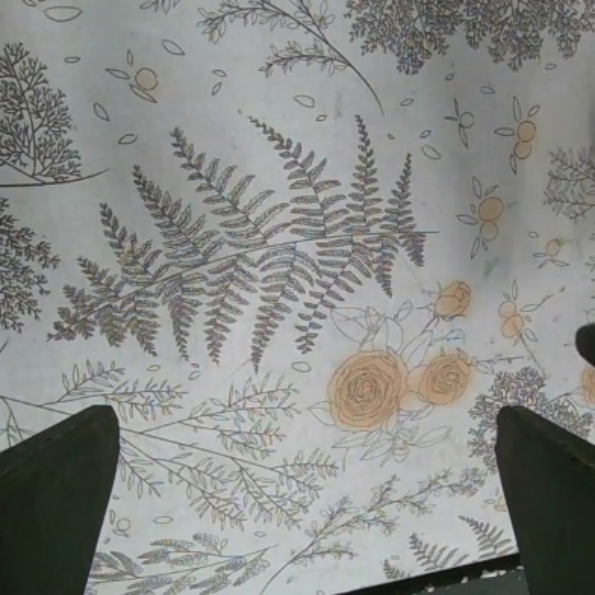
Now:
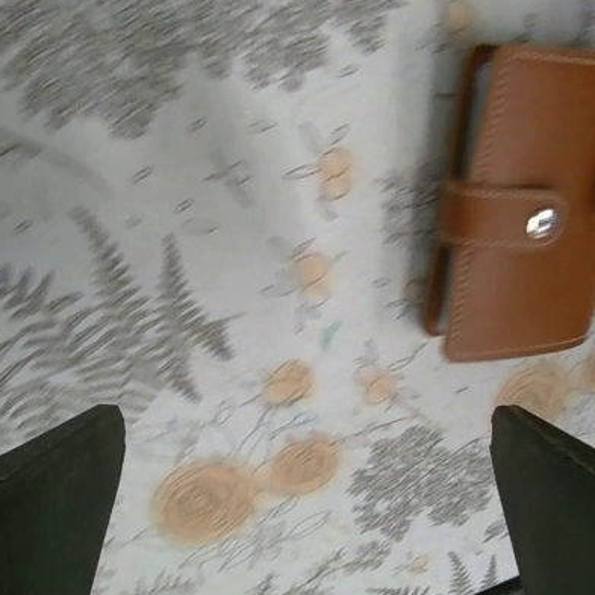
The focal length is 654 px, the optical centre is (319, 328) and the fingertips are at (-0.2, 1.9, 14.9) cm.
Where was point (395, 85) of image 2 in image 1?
[575, 85]
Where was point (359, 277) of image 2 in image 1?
[520, 226]
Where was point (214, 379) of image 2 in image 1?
[405, 280]
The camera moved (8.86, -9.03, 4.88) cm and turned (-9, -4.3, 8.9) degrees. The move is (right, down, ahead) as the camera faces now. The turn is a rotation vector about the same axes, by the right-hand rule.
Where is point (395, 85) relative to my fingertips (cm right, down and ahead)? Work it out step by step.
In image 1: (575, 85)
Lens distortion: small
Corrected for the turn = (575, 85) rotated by (9, 4.3, -8.9) degrees = (603, -97)
Disparity in x = 603 - 395 = 208 px
Pixels from centre = 603 - 319 = 284 px
Depth = (focal length * move right - pixels from centre * move ahead) / disparity = (654 * 8.86 - 284 * 4.88) / 208 = (5794.44 - 1385.92) / 208 = 4408.52 / 208 = 21.2 cm
Right of the camera = (x - centre x) * depth / focal length = (395 - 319) * 21.2 / 654 = 2.5 cm
Down from the camera = (y - centre y) * depth / focal length = (85 - 328) * 21.2 / 654 = -7.9 cm
Offset = (right, down, depth) - fingertips = (2.5, -7.9, 21.2) - (-0.2, 1.9, 14.9) = (2.7, -9.8, 6.3) cm
Is that point where the fingertips would close? no
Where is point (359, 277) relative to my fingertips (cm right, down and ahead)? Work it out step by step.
In image 1: (520, 226)
Lens distortion: small
Corrected for the turn = (520, 226) rotated by (9, 4.3, -8.9) degrees = (557, 77)
Disparity in y = 77 - 277 = -200 px
Pixels from centre = 77 - 328 = -251 px
Depth = (focal length * move down - pixels from centre * move ahead) / disparity = (654 * (-9.03) - (-251) * 4.88) / (-200) = (-5905.62 - (-1224.88)) / (-200) = -4680.74 / (-200) = 23.4 cm
Right of the camera = (x - centre x) * depth / focal length = (359 - 319) * 23.4 / 654 = 1.4 cm
Down from the camera = (y - centre y) * depth / focal length = (277 - 328) * 23.4 / 654 = -1.8 cm
Offset = (right, down, depth) - fingertips = (1.4, -1.8, 23.4) - (-0.2, 1.9, 14.9) = (1.6, -3.7, 8.5) cm
Is that point where the fingertips would close? no
